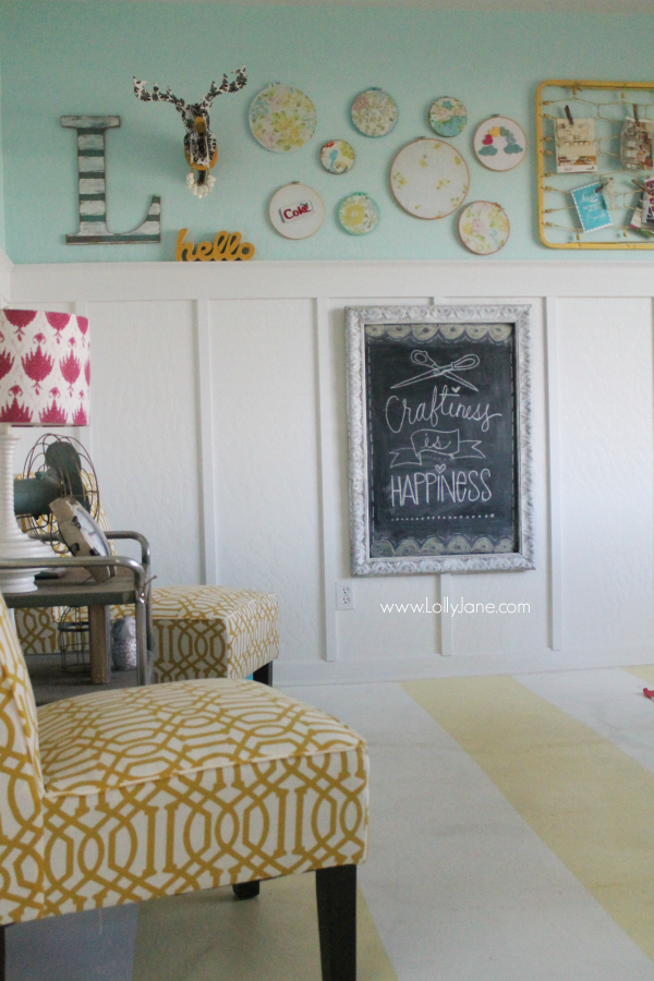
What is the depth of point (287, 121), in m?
3.162
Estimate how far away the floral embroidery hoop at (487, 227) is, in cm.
325.0
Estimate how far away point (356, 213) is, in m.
3.203
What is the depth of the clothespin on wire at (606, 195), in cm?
331.4
